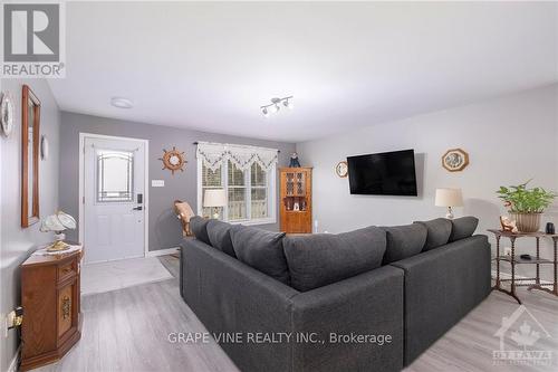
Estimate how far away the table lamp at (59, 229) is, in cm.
205.7
